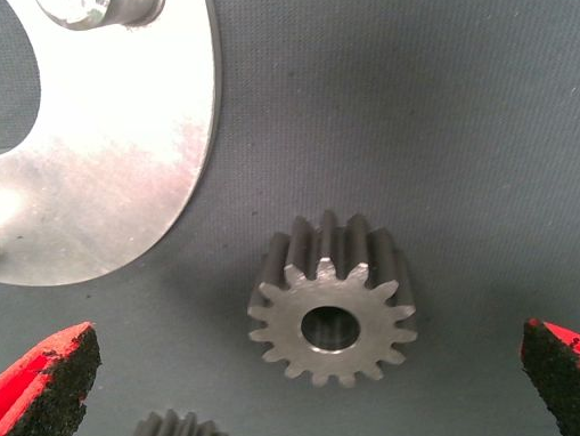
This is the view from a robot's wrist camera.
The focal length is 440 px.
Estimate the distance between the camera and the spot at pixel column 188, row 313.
around 14.5 cm
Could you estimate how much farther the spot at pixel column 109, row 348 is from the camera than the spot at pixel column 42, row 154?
around 4.2 cm
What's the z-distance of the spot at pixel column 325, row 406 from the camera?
around 15.8 cm
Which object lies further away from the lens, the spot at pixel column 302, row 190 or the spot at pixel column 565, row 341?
the spot at pixel column 302, row 190
